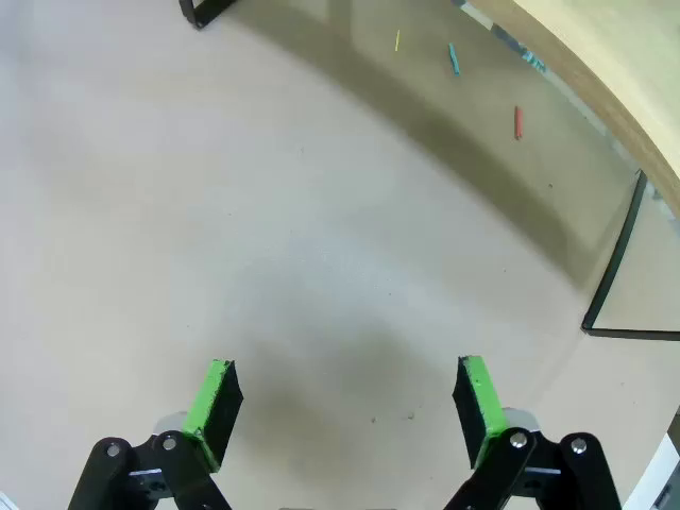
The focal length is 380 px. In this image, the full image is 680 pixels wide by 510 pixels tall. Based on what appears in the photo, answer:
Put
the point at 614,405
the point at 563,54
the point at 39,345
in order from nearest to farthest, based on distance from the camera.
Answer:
the point at 563,54, the point at 39,345, the point at 614,405

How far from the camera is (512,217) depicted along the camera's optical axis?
10.52 inches

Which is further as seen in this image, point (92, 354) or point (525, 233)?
point (525, 233)

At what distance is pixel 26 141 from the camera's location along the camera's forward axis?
0.738 feet

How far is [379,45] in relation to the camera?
0.877 ft

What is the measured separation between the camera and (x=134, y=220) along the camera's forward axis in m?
0.233

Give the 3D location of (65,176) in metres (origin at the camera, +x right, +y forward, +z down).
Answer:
(-0.204, 0.228, -0.063)

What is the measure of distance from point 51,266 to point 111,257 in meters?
0.054

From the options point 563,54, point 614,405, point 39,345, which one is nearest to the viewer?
point 563,54

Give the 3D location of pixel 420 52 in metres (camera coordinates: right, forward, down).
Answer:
(0.065, 0.271, -0.168)

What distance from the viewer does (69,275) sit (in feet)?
0.733

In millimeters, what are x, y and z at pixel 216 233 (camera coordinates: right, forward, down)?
(-80, 240, -19)

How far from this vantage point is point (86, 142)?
23.2 cm

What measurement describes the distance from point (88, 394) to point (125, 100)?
0.217m

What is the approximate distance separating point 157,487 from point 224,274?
16.3 cm

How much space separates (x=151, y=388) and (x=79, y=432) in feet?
0.252

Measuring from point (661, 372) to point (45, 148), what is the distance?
59.6 cm

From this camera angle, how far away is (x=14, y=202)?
22.0 centimetres

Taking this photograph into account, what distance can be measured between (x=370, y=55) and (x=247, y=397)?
0.262 meters

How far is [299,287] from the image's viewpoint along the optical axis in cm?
24.4

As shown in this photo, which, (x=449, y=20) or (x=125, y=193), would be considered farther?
(x=449, y=20)

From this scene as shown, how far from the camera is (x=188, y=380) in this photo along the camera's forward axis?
0.229m

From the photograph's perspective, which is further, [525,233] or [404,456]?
[525,233]
